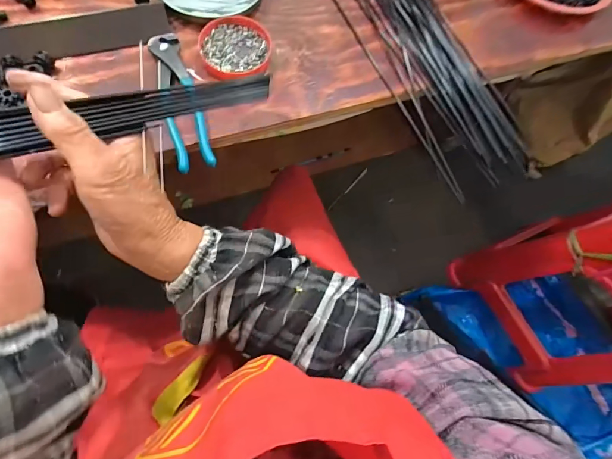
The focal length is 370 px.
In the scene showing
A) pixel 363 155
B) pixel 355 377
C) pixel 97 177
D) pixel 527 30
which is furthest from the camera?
pixel 363 155

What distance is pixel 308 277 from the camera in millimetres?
298

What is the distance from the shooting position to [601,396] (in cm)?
112.4

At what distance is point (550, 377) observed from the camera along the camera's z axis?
1.010 m

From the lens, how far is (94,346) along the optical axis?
0.506 meters

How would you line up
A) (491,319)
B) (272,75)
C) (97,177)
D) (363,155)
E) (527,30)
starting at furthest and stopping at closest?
(363,155) > (491,319) > (527,30) > (272,75) > (97,177)

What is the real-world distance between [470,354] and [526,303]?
23.1 centimetres

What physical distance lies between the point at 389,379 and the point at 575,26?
57.3 centimetres

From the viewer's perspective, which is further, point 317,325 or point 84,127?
point 317,325

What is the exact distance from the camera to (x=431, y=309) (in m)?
1.163

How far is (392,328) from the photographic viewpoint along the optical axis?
0.296 metres

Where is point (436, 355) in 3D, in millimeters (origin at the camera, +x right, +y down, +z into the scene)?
(88, 86, 267)

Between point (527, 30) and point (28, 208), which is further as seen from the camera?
point (527, 30)

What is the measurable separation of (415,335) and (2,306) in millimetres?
272

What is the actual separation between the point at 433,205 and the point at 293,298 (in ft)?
3.783

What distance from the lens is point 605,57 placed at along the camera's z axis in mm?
1138

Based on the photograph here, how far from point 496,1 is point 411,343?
49.2 cm

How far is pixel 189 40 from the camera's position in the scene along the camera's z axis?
411 millimetres

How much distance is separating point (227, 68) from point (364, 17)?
195 millimetres

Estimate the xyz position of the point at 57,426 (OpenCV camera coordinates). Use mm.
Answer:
(-141, 111, 202)

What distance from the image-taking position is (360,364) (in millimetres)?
282

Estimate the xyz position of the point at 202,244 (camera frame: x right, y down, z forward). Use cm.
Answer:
(-7.6, 1.1, 26.3)

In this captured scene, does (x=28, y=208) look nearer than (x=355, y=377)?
Yes
